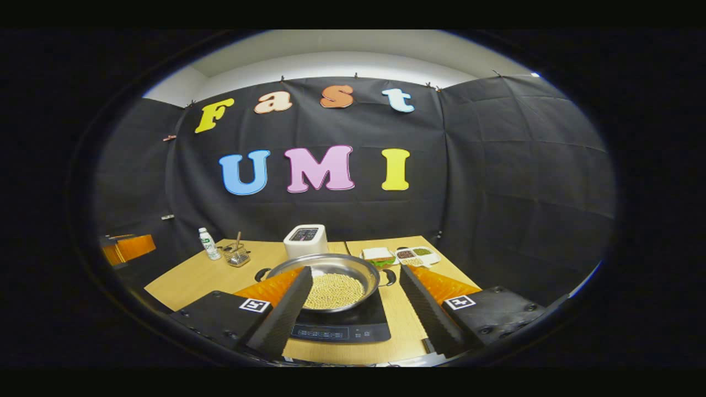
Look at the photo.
Query: Looking at this photo, what's the depth of the surface at column 225, row 178?
A: 46.3 cm B: 79.0 cm
Result: B: 79.0 cm
Query: Depth comparison between the induction cooktop near column 342, row 327 and the white toaster near column 305, row 240: which is farther?
A: the induction cooktop B: the white toaster
Result: B: the white toaster
Query: Let me know the depth of the surface at column 274, row 298.
A: 8.3 cm B: 17.5 cm C: 3.9 cm D: 36.9 cm
Result: A: 8.3 cm
Query: Could you estimate how far the surface at column 432, row 318 is from the camera?
A: 26.2 cm B: 13.1 cm C: 6.5 cm D: 52.4 cm
Result: C: 6.5 cm
Query: Of the surface at column 376, row 277 and the surface at column 304, row 118, which is a longer way from the camera?
A: the surface at column 304, row 118 B: the surface at column 376, row 277
Result: A: the surface at column 304, row 118
Query: How far is the surface at column 246, row 135 away from the induction cooktop near column 342, row 327?
A: 113.3 cm B: 63.7 cm
Result: A: 113.3 cm
